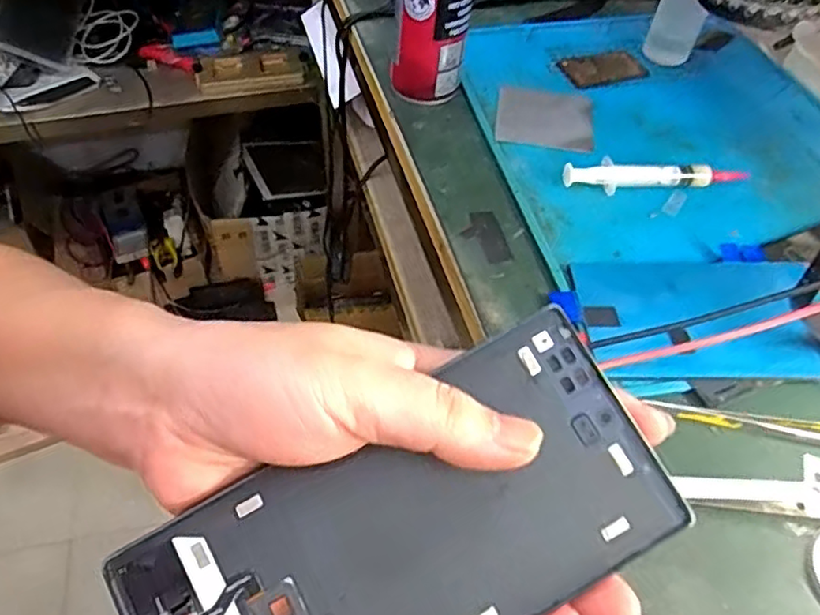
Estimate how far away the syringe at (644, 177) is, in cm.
39.1
